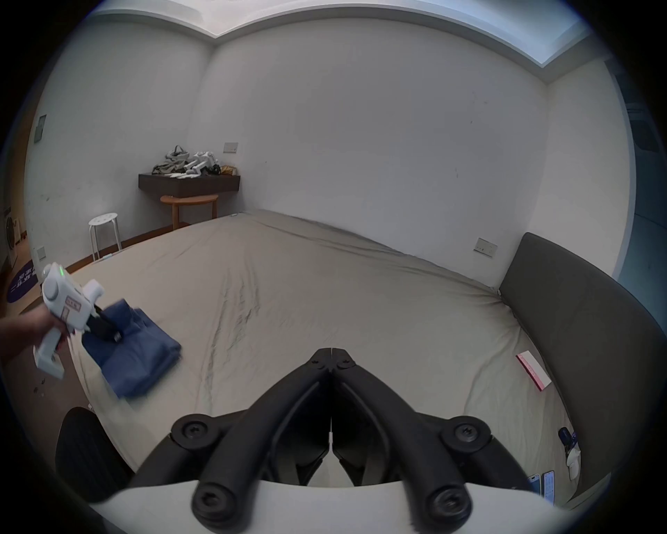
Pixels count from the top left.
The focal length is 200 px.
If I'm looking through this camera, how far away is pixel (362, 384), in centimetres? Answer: Approximately 7.3 centimetres.
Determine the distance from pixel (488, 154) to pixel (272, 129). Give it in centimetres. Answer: That's roughly 158.1 centimetres.
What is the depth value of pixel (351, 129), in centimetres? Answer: Looks like 112.1 centimetres.
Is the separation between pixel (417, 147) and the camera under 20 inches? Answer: No.
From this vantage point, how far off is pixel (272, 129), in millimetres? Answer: 1260 millimetres.
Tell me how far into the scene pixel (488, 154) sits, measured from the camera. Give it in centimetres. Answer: The depth is 89.6 centimetres.
